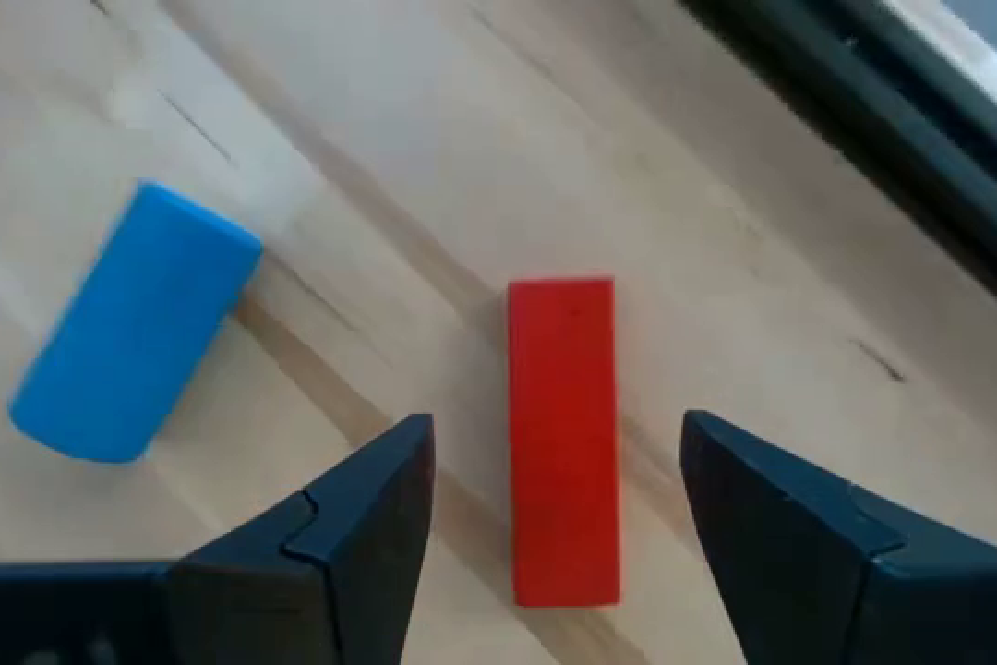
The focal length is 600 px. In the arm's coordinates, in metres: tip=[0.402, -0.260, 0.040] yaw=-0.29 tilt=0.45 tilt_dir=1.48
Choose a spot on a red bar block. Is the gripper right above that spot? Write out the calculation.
Red bar block: pixel (564, 444)
Going straight down, the gripper lands at: (563, 424)
Offset right in the image ≈ 0.000 m
Offset up in the image ≈ -0.004 m
Image right, in the arm's axes = (cos(yaw), sin(yaw)) = (cos(-0.29), sin(-0.29)) = (0.958, -0.286)
Image up, in the arm's axes = (-sin(yaw), cos(yaw)) = (0.286, 0.958)
Move = offset right * image right + offset up * image up = 0.000 * (0.958, -0.286) + (-0.004) * (0.286, 0.958) = (-0.001, -0.004) m
New position = tip + move = (0.402, -0.260) + (-0.001, -0.004) = (0.401, -0.264) m
Length of the move = sqrt((-0.001)^2 + (-0.004)^2) = 0.004 m
Lined up (within 0.02 m)? 0.004 < 0.02, so yes
